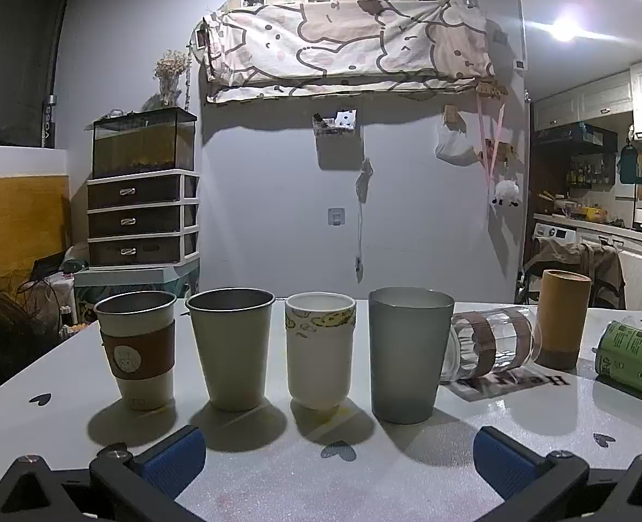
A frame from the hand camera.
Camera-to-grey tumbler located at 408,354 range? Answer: roughly 31.8 cm
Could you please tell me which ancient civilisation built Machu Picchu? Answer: The Inca
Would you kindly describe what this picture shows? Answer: Several cups stand in a row on a white table in front of a robot's gripper, with a clear glass and a green can lying on their sides, and a drawer unit and kitchen area behind.
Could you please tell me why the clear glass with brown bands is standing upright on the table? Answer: The clear glass with brown bands is actually lying on its side.
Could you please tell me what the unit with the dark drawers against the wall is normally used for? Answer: It is normally used for storing household items or clothes.
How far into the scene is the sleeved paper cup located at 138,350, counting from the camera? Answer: roughly 32.6 cm
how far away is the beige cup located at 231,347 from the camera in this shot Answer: roughly 33.5 cm
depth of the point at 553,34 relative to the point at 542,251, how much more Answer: roughly 42.0 cm
